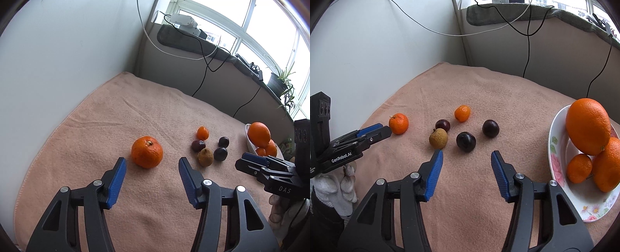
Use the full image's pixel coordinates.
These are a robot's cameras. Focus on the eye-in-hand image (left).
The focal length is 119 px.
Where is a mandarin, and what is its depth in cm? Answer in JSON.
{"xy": [146, 151], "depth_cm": 13.3}
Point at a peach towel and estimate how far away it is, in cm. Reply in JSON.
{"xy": [97, 126], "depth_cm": 16.8}
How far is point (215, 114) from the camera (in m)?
0.311
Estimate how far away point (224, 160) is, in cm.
19.7
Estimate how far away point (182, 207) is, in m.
0.119
